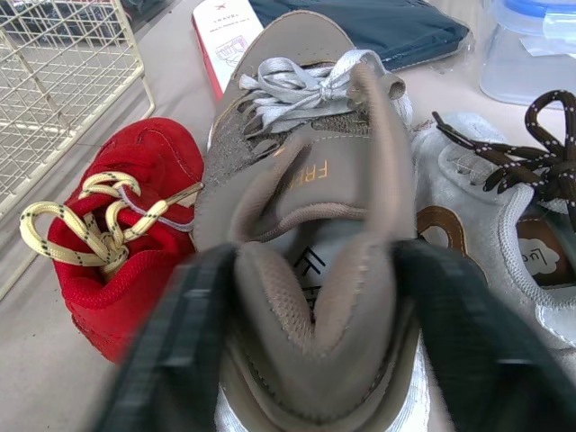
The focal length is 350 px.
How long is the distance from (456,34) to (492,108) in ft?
0.292

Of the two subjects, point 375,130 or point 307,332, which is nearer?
point 307,332

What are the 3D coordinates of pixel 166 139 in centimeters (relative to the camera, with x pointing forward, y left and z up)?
(21.2, 7.1, 4.9)

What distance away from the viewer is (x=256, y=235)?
12.2 cm

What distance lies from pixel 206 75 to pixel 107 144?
0.147 m

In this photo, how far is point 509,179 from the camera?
13.3cm

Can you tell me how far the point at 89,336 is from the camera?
0.439 feet

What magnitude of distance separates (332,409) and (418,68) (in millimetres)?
299

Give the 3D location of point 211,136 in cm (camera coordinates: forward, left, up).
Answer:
(19.7, 4.1, 4.7)

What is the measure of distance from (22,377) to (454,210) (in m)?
0.212

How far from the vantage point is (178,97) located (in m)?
0.300

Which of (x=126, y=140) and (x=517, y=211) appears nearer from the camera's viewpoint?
(x=517, y=211)

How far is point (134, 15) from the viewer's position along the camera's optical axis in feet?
1.264

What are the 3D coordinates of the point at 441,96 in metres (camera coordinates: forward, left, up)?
(0.273, -0.124, 0.098)

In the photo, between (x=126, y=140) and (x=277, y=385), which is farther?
(x=126, y=140)

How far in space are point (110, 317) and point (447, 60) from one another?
1.054ft

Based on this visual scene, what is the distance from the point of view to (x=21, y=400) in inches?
6.29

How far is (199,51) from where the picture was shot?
1.143ft

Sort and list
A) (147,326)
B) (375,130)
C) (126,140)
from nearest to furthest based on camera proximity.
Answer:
(147,326)
(375,130)
(126,140)

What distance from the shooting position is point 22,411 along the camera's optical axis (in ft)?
0.515

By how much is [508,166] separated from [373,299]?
0.309ft

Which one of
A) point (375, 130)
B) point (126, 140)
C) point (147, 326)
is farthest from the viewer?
point (126, 140)

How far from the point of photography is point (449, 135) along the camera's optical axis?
17.6cm
